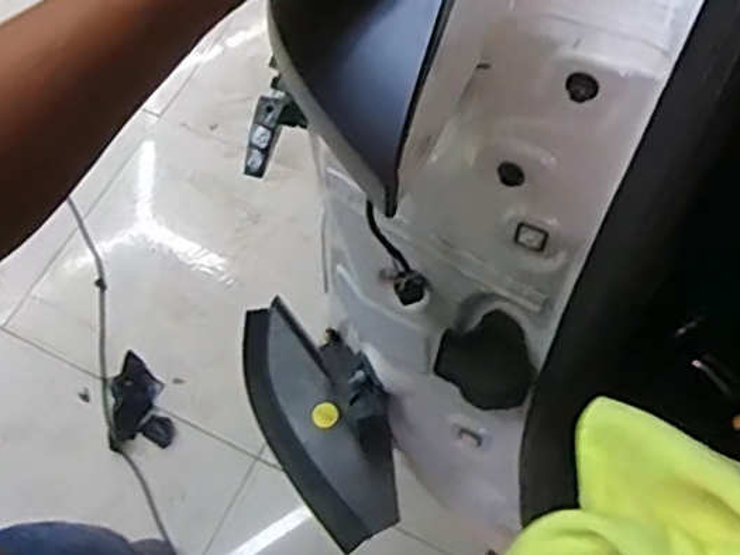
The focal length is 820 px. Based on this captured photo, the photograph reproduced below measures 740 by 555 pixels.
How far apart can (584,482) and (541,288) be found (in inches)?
5.43

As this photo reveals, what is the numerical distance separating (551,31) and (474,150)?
3.80 inches

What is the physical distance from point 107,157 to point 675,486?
5.367 feet

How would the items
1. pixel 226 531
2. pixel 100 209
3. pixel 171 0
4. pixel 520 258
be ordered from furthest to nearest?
pixel 100 209 → pixel 226 531 → pixel 520 258 → pixel 171 0

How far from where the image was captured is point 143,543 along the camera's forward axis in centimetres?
140.4

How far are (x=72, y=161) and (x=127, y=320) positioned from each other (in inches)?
52.55

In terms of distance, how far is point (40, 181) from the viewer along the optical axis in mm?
369

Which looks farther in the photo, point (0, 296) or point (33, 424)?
point (0, 296)

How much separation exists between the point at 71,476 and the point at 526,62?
1315 mm

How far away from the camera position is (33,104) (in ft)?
1.14

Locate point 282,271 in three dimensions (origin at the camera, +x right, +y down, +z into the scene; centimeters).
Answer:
(-17.6, -1.3, 163.8)

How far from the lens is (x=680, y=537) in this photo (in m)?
0.40

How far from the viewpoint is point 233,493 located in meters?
1.47

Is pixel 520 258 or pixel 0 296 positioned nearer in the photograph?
pixel 520 258

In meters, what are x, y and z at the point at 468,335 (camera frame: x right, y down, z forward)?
(0.071, 0.042, 0.596)

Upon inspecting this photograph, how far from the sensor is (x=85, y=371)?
1.58 m

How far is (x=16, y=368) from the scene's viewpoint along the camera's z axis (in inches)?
62.15

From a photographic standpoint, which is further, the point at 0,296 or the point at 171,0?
the point at 0,296

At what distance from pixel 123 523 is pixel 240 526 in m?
0.21

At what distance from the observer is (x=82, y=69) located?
34.8 centimetres

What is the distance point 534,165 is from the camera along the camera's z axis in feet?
1.61

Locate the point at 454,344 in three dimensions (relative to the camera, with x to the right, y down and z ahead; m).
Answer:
(0.062, 0.049, 0.600)

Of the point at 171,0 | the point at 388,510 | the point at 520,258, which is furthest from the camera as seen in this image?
the point at 388,510
